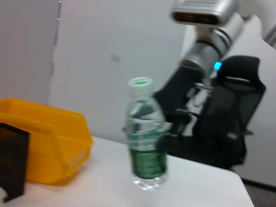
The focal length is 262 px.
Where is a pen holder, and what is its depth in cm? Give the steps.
Pixel: (10, 162)
Edges: (14, 127), (14, 198)
Apparent span = 198 - 127 = 71 px
True span ≈ 11.7 cm
Distance = focal length * true span / apparent span = 262 * 11.7 / 71 = 43.2 cm
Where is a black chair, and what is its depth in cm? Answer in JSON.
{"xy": [233, 116], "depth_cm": 212.8}
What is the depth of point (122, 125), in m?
0.87
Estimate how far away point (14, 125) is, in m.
0.48
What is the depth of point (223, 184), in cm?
66.0
